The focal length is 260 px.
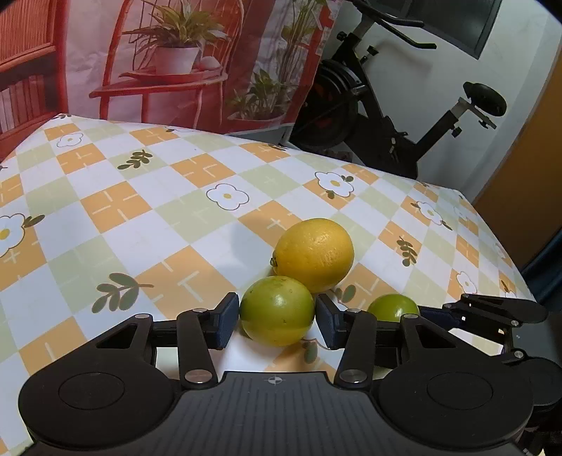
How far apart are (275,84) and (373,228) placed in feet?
2.93

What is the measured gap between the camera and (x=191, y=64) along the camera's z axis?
0.61 m

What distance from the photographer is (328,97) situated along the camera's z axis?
1140 mm

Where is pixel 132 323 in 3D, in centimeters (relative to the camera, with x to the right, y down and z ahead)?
(-5.6, 3.4, 8.7)

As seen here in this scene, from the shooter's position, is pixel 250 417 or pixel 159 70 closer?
pixel 250 417

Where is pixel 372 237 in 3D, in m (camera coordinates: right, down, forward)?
(0.110, 0.000, 0.285)

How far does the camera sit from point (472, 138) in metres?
0.99

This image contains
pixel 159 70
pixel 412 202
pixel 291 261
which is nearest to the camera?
pixel 291 261

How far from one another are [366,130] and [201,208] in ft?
3.70

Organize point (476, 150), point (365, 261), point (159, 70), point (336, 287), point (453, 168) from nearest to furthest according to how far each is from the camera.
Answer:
point (336, 287), point (365, 261), point (159, 70), point (476, 150), point (453, 168)

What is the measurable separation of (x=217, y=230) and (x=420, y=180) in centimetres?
139.6

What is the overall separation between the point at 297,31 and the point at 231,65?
335mm

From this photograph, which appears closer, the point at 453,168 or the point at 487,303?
the point at 487,303

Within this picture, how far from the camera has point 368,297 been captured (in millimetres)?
223

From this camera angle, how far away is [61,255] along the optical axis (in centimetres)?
15.9

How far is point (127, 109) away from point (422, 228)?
2.421 feet

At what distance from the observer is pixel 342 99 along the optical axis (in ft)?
3.55

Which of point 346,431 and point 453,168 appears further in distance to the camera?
point 453,168

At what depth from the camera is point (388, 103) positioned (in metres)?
1.21

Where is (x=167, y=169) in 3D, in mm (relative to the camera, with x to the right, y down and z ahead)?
(-119, -74, 267)

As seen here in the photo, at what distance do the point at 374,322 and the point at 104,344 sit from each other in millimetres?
100

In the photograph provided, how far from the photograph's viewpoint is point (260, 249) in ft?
0.74

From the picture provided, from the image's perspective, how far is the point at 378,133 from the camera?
1077 millimetres
